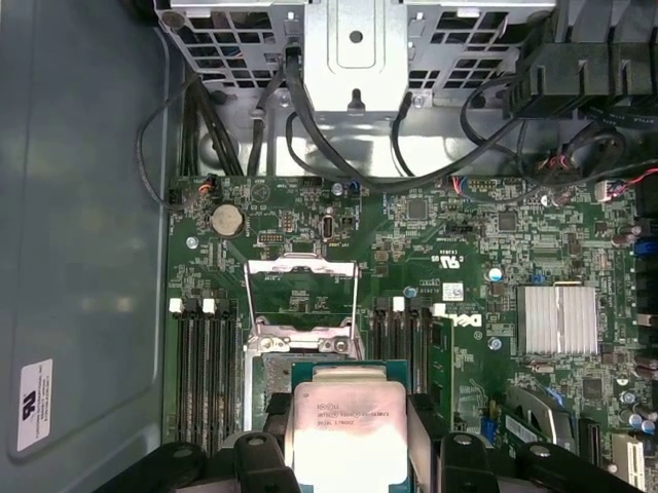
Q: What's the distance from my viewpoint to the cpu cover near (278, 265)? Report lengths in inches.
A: Around 8.5 inches.
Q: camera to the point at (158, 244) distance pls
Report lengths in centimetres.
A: Estimated at 25.9 centimetres.
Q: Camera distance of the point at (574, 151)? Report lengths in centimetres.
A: Looks like 25.2 centimetres.
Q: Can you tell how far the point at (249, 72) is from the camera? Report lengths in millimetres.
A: Maybe 257 millimetres.
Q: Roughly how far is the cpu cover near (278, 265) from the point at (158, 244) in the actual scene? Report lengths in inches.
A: approx 3.6 inches
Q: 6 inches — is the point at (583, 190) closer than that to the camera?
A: No
